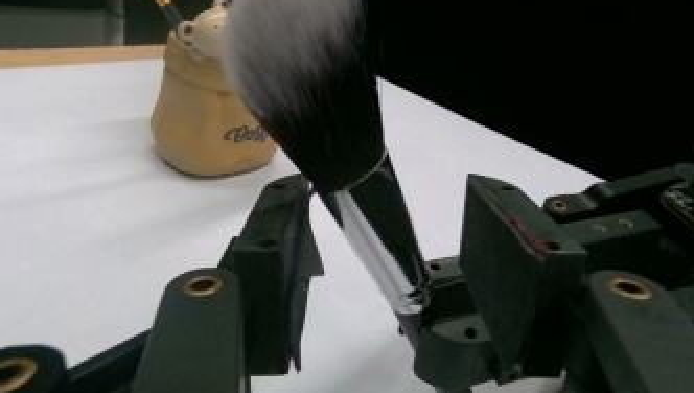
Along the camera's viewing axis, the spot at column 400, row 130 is forty-four centimetres out.
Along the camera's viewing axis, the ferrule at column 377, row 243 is nine centimetres out.
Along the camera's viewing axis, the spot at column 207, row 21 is twenty-three centimetres out.
